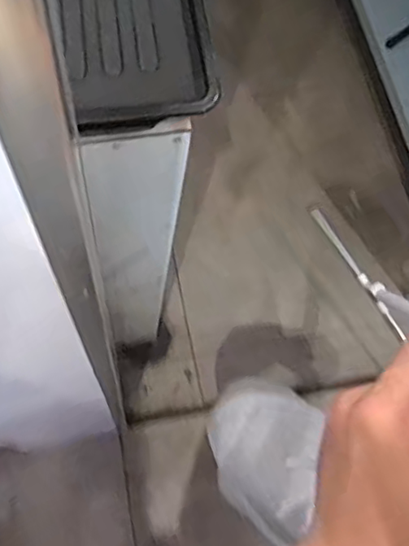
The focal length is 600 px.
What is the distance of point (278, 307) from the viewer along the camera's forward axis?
129.7cm

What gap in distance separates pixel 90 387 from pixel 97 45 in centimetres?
81.2

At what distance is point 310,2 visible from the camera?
153.4 centimetres

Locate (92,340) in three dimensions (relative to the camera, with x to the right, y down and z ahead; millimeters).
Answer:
(-224, 131, 1177)

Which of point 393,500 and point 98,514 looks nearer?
point 393,500

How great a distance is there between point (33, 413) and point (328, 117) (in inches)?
36.63

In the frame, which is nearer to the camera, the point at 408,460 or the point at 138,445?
the point at 408,460

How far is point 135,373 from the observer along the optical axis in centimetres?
118.9

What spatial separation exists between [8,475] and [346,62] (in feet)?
3.828

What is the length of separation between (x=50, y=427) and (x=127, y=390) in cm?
16.3

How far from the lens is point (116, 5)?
50.0 cm

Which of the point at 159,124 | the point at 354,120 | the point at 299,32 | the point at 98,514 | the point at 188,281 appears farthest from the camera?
the point at 299,32

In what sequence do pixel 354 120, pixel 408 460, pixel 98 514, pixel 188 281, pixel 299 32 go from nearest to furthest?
1. pixel 408 460
2. pixel 98 514
3. pixel 188 281
4. pixel 354 120
5. pixel 299 32

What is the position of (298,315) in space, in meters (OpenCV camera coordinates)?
(0.191, 0.084, 1.293)

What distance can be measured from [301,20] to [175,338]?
0.913m

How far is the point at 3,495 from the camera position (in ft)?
3.614

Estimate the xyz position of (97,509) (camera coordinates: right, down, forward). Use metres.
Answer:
(-0.200, 0.432, 1.127)

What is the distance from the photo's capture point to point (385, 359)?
1275 millimetres

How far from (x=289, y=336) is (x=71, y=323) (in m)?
0.442

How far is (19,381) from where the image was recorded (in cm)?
113.6

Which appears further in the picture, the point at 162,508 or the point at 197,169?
the point at 197,169

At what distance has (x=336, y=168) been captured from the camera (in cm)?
143.3

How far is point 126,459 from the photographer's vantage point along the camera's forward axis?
1155 mm
